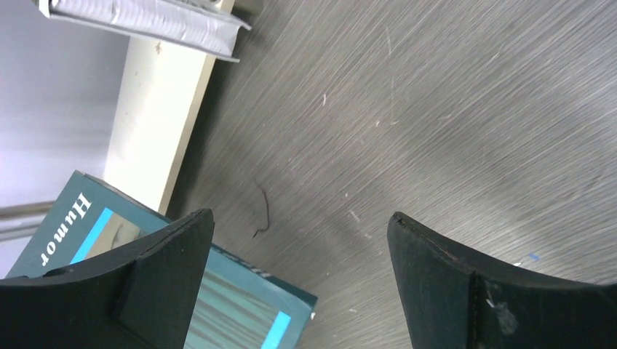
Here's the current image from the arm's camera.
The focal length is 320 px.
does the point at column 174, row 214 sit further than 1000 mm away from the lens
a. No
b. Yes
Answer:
a. No
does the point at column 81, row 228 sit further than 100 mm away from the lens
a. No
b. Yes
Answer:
b. Yes
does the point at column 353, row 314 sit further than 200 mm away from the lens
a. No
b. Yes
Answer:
b. Yes
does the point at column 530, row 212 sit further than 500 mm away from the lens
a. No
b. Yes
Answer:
a. No
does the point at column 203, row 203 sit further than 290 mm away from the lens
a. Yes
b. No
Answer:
a. Yes
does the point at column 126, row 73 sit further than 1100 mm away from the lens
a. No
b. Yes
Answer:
a. No
